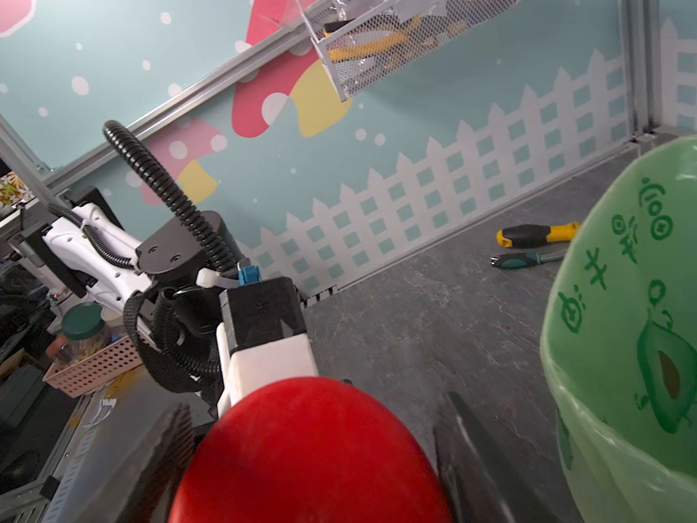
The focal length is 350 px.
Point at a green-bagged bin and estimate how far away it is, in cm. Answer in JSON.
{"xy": [679, 339], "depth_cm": 22.2}
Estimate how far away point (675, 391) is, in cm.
21.1
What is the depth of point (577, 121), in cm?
66.7
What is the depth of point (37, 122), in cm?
61.0
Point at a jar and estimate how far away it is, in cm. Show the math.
Location: (84, 326)
Edge pixels: (76, 306), (95, 353)
Size in pixels = √((95 - 76)² + (353 - 306)²) = 51 px
Physical size ≈ 10.6 cm
Distance from the camera = focal length × physical size / size in pixels = 350 × 10.6 / 51 = 72.7 cm
